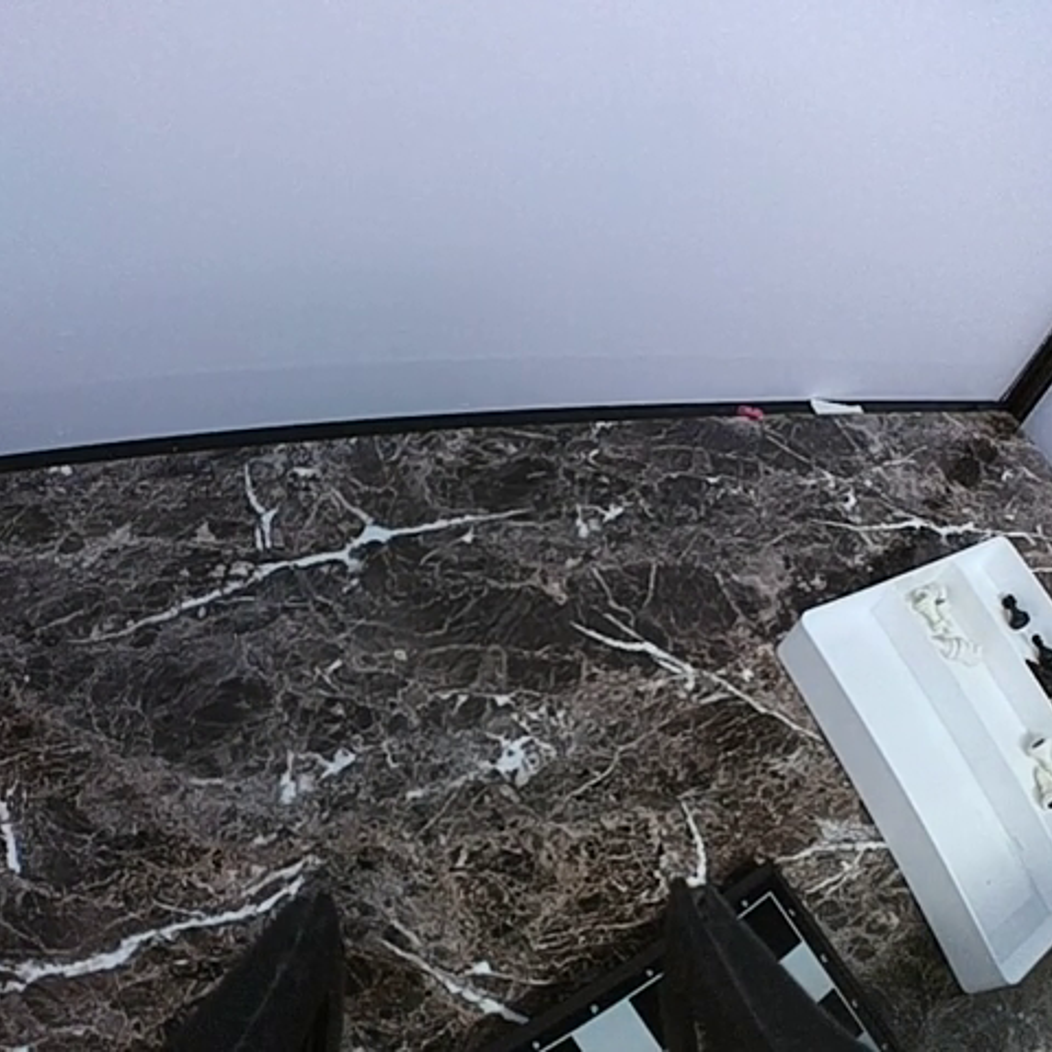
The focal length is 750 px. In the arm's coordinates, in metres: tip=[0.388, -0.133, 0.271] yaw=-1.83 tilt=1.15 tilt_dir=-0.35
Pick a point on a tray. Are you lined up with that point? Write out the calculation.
Tray: pixel (899, 724)
Where the gripper would land if lowered vertically: (389, 1028)
Error right in the image: about 0.317 m
Error up in the image: about 0.166 m
Image right, in the arm's axes = (cos(yaw), sin(yaw)) = (cos(-1.83), sin(-1.83)) = (-0.256, -0.967)
Image up, in the arm's axes = (-sin(yaw), cos(yaw)) = (0.967, -0.256)
Move = error right * image right + error up * image up = 0.317 * (-0.256, -0.967) + 0.166 * (0.967, -0.256) = (0.079, -0.349) m
New position = tip + move = (0.388, -0.133) + (0.079, -0.349) = (0.467, -0.482) m
Length of the move = sqrt(0.079^2 + (-0.349)^2) = 0.358 m
Lined up (within 0.02 m)? 0.358 >= 0.02, so no
